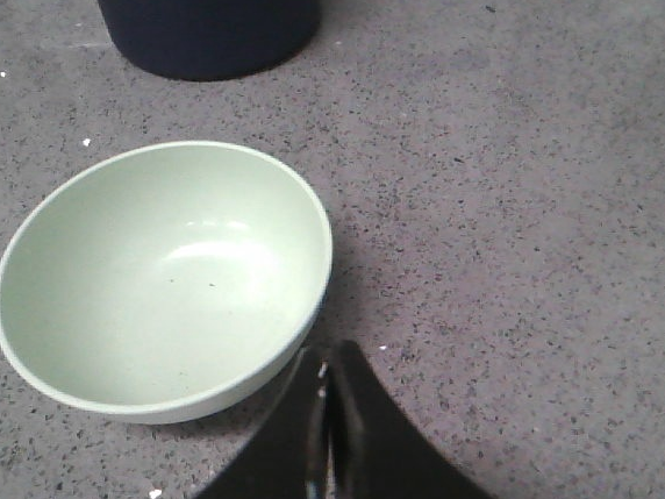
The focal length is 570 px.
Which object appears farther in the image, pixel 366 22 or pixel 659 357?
pixel 366 22

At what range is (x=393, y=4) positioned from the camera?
0.448 metres

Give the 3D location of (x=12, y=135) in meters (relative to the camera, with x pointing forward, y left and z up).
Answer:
(0.364, 0.205, 0.073)

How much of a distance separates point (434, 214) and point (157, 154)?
0.485ft

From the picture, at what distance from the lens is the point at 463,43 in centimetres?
41.2

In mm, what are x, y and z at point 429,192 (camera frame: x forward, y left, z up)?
(324, -55, 32)

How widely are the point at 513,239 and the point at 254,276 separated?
136mm

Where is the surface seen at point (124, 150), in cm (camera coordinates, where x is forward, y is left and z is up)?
(35.3, 12.9, 6.1)

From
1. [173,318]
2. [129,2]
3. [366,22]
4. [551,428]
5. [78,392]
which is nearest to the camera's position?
[78,392]

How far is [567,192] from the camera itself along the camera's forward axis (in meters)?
0.320

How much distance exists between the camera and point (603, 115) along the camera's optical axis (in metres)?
0.358

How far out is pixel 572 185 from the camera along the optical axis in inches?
12.72

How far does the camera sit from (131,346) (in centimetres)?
26.8

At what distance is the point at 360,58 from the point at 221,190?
176 millimetres

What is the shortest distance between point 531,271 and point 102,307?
0.211 meters

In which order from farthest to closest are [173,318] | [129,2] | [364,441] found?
1. [129,2]
2. [173,318]
3. [364,441]

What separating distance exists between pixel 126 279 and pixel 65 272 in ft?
0.098

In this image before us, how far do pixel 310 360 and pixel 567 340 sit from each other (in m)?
0.196

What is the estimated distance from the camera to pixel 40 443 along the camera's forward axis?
24.4cm

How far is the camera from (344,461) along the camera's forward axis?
8.7 cm

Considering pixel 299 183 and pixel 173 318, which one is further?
pixel 173 318

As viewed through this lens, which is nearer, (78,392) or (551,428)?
(78,392)

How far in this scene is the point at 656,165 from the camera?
0.331m
